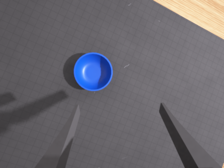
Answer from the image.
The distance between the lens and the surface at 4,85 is 0.277 metres.
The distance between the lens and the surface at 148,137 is 0.328 metres.
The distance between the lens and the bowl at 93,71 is 0.302 metres.
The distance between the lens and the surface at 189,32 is 0.342 metres.
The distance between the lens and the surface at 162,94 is 0.333 metres.
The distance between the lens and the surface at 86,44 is 0.302 metres.
